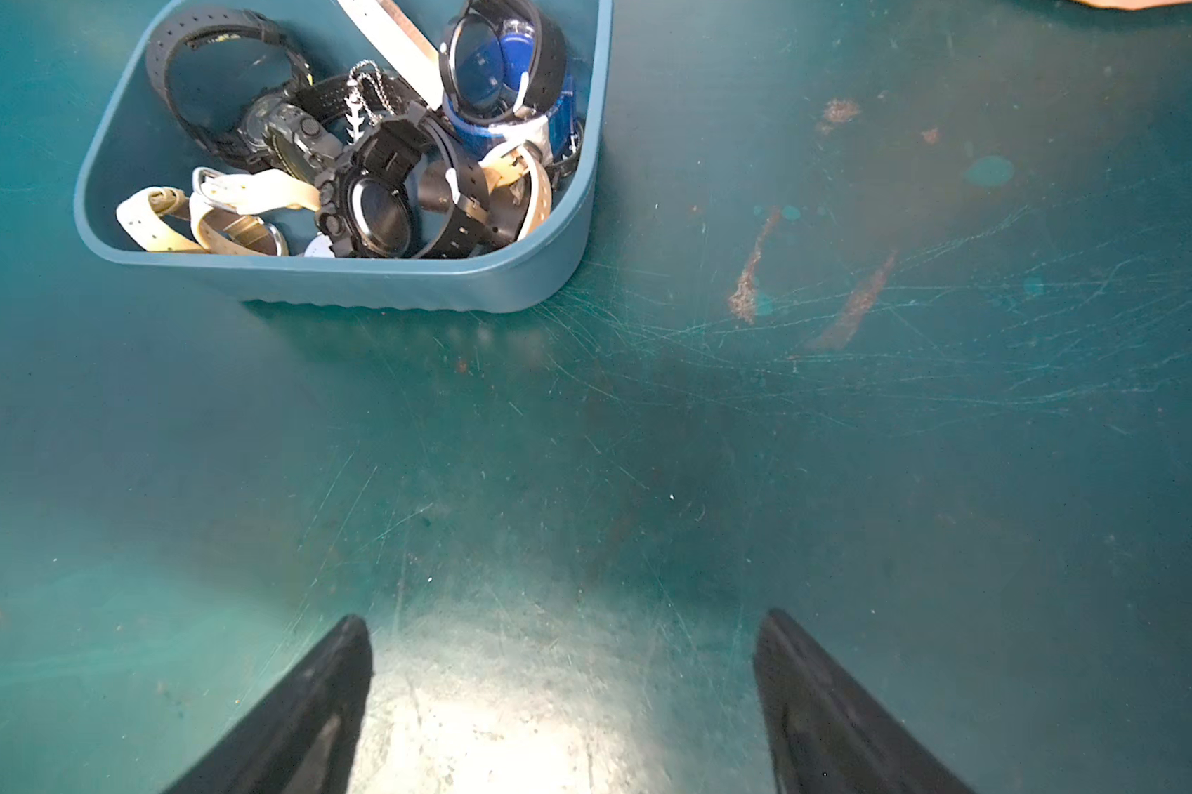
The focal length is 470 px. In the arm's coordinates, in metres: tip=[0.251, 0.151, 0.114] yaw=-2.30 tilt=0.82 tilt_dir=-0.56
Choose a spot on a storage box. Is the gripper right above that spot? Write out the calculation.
Storage box: at (141, 151)
Spot straight below the gripper: (595, 612)
Gap right in the picture: about -0.223 m
Gap up in the picture: about 0.200 m
Picture right, in the arm's axes = (cos(yaw), sin(yaw)) = (cos(-2.30), sin(-2.30)) = (-0.666, -0.746)
Picture up, in the arm's axes = (-sin(yaw), cos(yaw)) = (0.746, -0.666)
Move = gap right * picture right + gap up * picture up = -0.223 * (-0.666, -0.746) + 0.200 * (0.746, -0.666) = (0.298, 0.033) m
New position = tip + move = (0.251, 0.151) + (0.298, 0.033) = (0.549, 0.184) m
Length of the move = sqrt(0.298^2 + 0.033^2) = 0.300 m
Lined up (within 0.02 m)? 0.300 >= 0.02, so no
